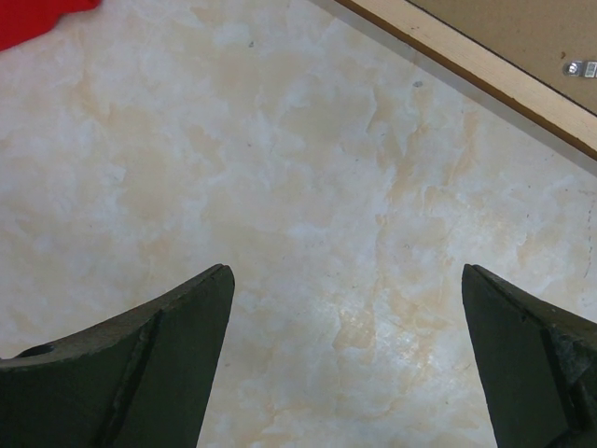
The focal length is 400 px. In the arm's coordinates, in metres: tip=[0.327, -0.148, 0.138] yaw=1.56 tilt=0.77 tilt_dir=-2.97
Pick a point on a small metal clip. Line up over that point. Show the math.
Small metal clip: pixel (588, 69)
Spot straight below the gripper: (378, 232)
Offset right in the image ≈ 0.118 m
Offset up in the image ≈ 0.095 m
Image right, in the arm's axes = (cos(yaw), sin(yaw)) = (cos(1.56), sin(1.56)) = (0.011, 1.000)
Image up, in the arm's axes = (-sin(yaw), cos(yaw)) = (-1.000, 0.011)
Move = offset right × image right + offset up × image up = 0.118 × (0.011, 1.000) + 0.095 × (-1.000, 0.011) = (-0.094, 0.119) m
New position = tip + move = (0.327, -0.148) + (-0.094, 0.119) = (0.233, -0.029) m
Distance to move = √((-0.094)² + 0.119²) = 0.152 m
Lined up before the move (within 0.02 m)? 0.152 ≥ 0.02, so no
